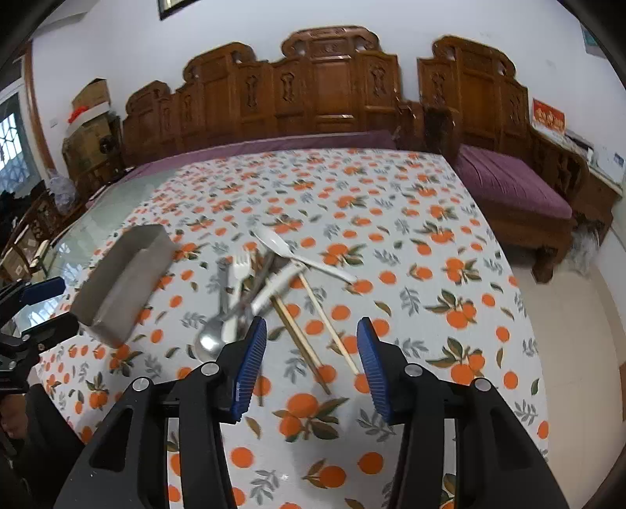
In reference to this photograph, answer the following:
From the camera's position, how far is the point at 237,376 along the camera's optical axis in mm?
73

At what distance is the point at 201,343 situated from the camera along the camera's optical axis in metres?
0.222

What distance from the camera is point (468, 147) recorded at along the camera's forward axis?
91.4 centimetres

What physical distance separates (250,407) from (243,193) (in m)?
0.421

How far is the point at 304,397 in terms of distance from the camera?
0.639 ft

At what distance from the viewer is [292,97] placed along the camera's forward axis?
108.0 cm

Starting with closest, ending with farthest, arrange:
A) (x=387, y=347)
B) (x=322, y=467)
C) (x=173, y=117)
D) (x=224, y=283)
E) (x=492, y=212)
(x=387, y=347) → (x=322, y=467) → (x=224, y=283) → (x=492, y=212) → (x=173, y=117)

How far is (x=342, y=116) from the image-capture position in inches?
42.59

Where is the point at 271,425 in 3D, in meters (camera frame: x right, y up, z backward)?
(-0.035, -0.142, -0.176)

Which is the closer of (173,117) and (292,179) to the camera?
(292,179)

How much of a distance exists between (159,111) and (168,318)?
178.3cm

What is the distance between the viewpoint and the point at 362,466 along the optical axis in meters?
0.142

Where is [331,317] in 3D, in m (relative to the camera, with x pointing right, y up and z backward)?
(0.021, -0.057, -0.254)

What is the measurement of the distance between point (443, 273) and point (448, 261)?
0.025 metres

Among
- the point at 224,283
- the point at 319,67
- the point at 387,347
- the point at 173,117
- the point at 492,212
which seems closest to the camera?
the point at 387,347

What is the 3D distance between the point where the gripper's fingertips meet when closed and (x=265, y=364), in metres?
0.121

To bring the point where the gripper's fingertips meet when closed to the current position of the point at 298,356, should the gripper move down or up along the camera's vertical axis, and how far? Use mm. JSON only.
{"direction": "down", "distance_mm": 54}

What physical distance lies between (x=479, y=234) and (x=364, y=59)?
115.2cm

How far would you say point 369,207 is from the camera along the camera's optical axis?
0.395 meters

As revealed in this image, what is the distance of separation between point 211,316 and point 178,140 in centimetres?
162.7

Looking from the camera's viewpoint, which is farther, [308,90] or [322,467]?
[308,90]

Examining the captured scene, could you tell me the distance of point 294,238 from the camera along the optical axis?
1.167ft

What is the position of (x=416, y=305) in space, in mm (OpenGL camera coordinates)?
(117, -47, -250)

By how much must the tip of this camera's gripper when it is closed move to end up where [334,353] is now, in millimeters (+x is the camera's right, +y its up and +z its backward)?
(21, -50, -94)

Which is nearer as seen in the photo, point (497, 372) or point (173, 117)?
point (497, 372)

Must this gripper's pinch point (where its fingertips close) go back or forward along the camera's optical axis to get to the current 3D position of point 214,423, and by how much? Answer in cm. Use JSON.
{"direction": "back", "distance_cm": 7.6}

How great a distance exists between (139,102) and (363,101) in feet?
5.513
